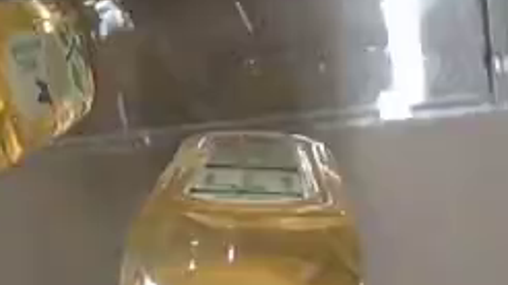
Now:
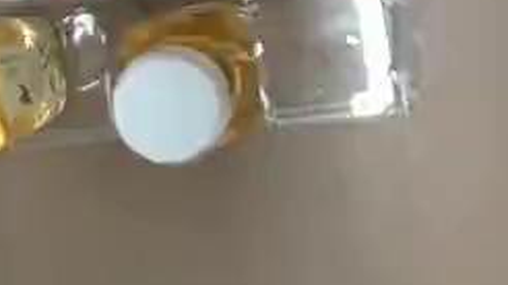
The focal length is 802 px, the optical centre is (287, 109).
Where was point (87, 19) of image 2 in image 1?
[116, 6]
